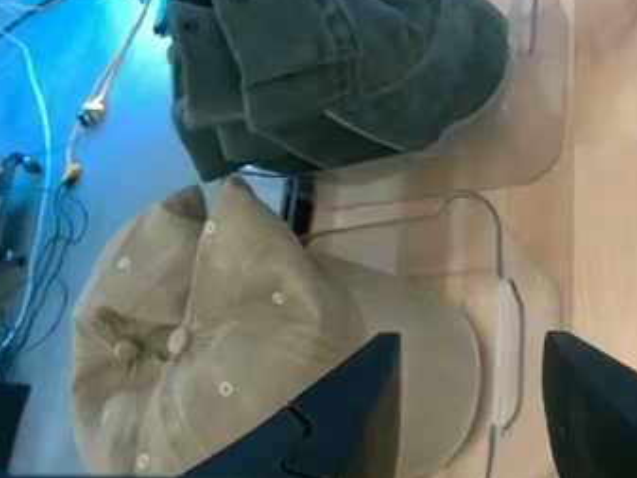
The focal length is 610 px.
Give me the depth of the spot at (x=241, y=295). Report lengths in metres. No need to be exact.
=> Looks like 0.38 metres.
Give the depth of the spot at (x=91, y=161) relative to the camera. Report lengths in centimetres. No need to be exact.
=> It's 296 centimetres away.
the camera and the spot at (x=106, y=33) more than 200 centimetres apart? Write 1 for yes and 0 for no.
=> 1
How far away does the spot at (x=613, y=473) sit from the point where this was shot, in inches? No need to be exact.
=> 3 inches from the camera.
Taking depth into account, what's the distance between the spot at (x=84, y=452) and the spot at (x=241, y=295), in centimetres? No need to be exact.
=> I'd say 15 centimetres.
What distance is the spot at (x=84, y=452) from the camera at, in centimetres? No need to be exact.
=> 42 centimetres from the camera.
